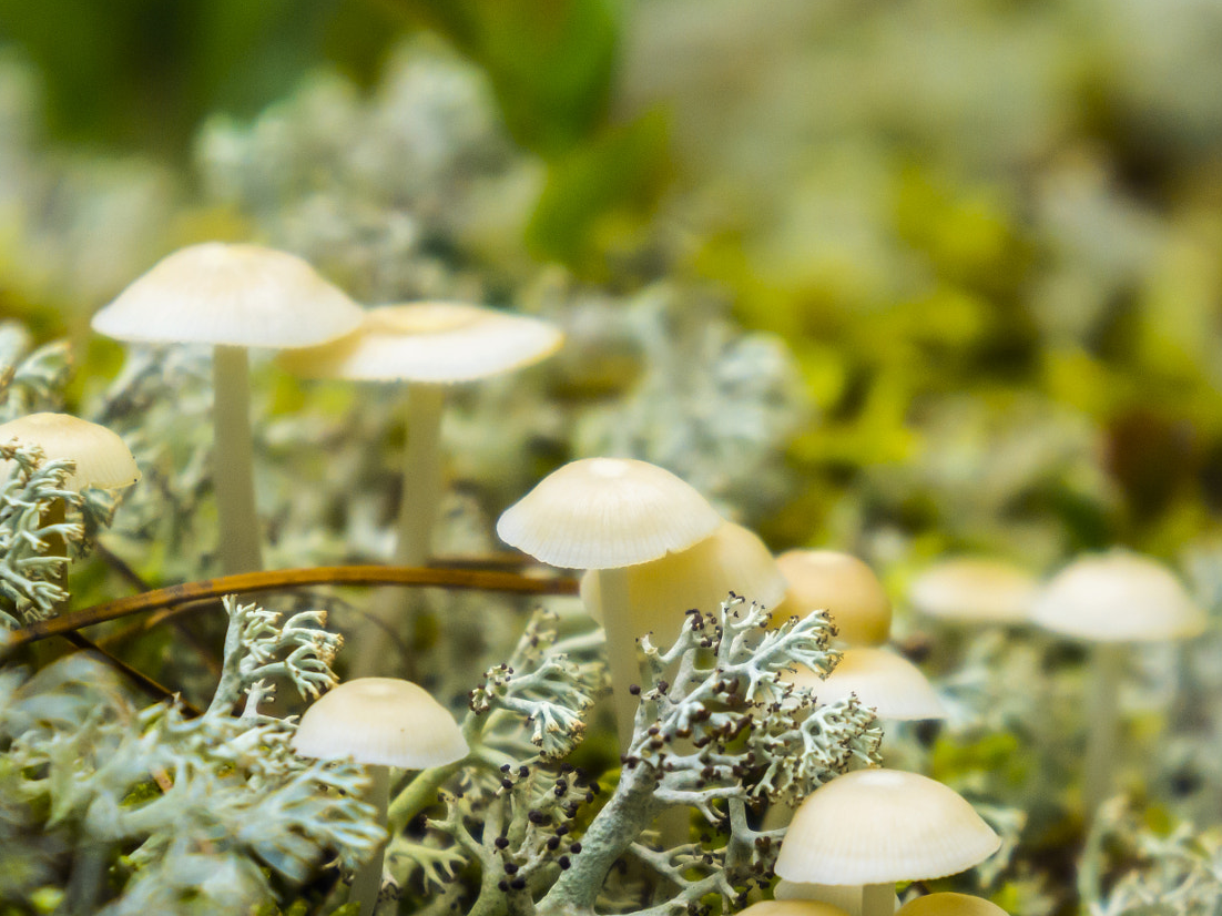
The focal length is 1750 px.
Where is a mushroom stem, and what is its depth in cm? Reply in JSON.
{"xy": [233, 462], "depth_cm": 13.2}
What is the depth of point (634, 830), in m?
0.112
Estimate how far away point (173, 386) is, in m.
0.148
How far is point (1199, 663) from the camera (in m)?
0.180
